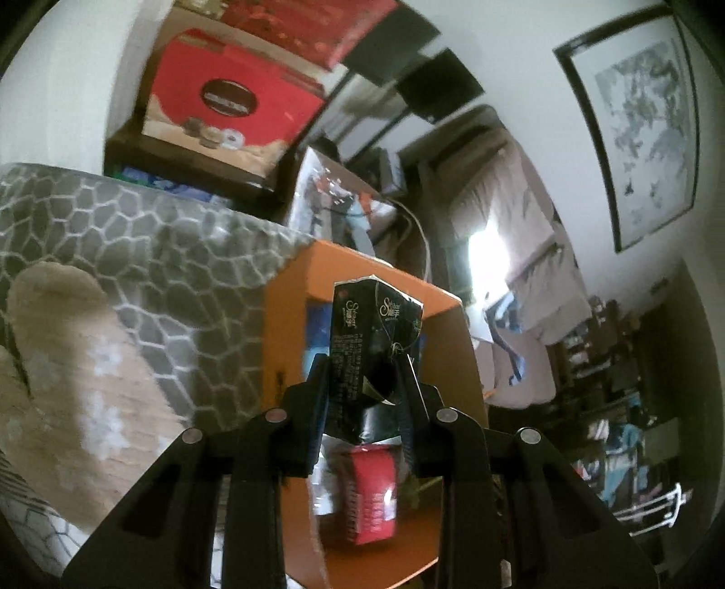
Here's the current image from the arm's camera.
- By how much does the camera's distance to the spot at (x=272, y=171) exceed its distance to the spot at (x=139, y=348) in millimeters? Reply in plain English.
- Subtracting the depth of the spot at (x=139, y=348) from that of the spot at (x=272, y=171) gives 425mm.
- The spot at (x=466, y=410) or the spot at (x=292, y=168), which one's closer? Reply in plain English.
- Between the spot at (x=292, y=168) and the spot at (x=466, y=410), the one that comes first in depth is the spot at (x=466, y=410).
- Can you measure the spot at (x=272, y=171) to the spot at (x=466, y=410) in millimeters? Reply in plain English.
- The estimated distance from the spot at (x=466, y=410) to the spot at (x=272, y=171) is 627mm.
